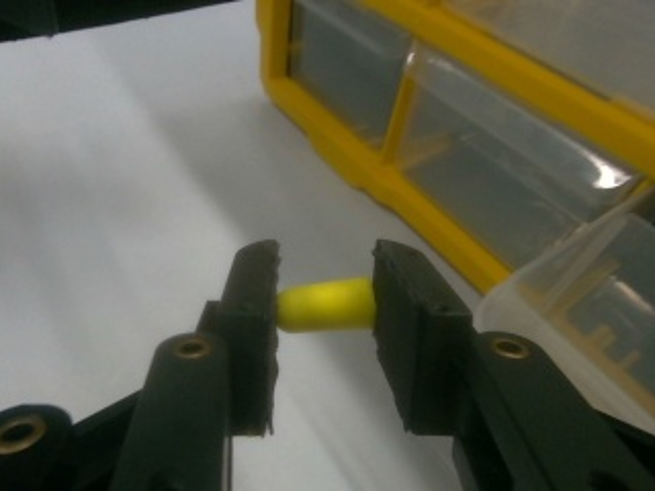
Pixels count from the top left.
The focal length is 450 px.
point 275,78 distance from viewpoint	33.8cm
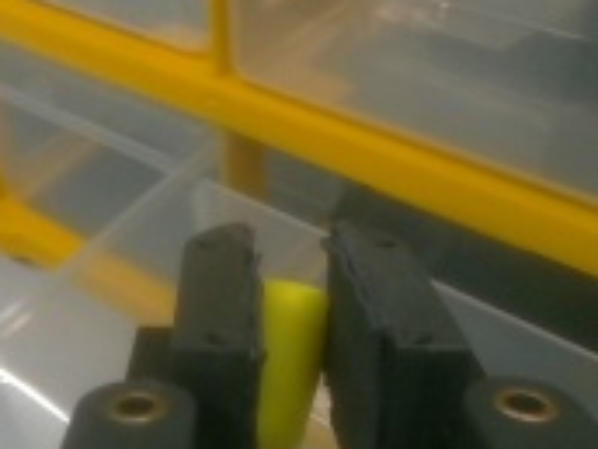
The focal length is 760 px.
point 332,207 distance from viewpoint	18.5cm
